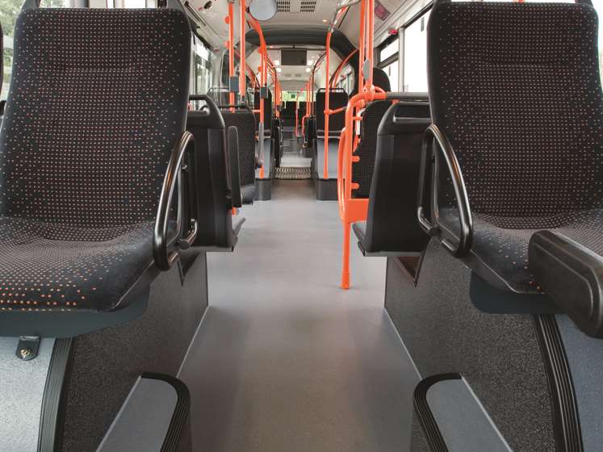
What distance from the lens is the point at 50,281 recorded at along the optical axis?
764mm

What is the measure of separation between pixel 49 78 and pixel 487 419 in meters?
1.58

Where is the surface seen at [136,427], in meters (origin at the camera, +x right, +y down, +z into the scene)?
(-0.41, 0.50, 1.09)

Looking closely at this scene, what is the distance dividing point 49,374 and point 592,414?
1.11m

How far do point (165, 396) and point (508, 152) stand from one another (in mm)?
1237

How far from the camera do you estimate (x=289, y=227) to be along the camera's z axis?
4.18 m

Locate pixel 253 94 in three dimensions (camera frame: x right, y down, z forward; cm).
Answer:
(-81, -223, 727)

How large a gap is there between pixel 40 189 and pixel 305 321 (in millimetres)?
1329

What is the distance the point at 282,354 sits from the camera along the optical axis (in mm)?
1836

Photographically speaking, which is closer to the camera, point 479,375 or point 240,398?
point 479,375

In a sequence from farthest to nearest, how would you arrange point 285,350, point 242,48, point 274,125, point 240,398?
point 274,125
point 242,48
point 285,350
point 240,398

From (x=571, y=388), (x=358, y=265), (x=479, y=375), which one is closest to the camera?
(x=571, y=388)

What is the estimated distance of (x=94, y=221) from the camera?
128 cm

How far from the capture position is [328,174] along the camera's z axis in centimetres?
566

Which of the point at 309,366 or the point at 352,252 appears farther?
the point at 352,252

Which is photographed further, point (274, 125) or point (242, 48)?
point (274, 125)

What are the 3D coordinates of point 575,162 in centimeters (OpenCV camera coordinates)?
(84, -20, 137)

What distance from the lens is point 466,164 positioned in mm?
1346

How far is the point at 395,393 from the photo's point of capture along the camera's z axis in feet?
5.23

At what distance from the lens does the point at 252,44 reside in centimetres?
1111

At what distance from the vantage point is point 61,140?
1.28 m

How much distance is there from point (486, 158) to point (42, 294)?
48.2 inches

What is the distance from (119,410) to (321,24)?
11089 mm
